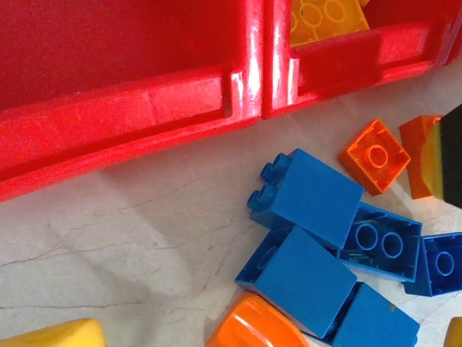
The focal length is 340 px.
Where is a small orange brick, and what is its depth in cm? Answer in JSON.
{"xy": [374, 157], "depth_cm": 19.3}
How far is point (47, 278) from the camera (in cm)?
13.6
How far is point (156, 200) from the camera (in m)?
0.156
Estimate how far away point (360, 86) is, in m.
0.170
